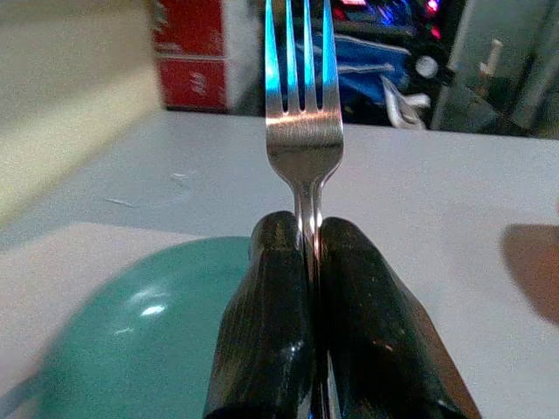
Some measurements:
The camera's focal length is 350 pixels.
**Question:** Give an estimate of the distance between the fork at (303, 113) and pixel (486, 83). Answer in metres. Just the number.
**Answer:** 1.12

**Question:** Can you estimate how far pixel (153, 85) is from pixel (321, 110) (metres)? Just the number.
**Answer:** 0.67

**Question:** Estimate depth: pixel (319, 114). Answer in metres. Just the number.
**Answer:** 0.12

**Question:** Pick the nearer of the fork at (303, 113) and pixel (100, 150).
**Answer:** fork at (303, 113)

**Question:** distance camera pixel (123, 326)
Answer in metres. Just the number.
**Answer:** 0.25

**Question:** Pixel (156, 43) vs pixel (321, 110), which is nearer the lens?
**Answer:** pixel (321, 110)

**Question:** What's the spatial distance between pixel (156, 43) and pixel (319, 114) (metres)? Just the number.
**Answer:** 0.68

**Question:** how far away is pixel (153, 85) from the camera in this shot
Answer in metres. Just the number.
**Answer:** 0.70

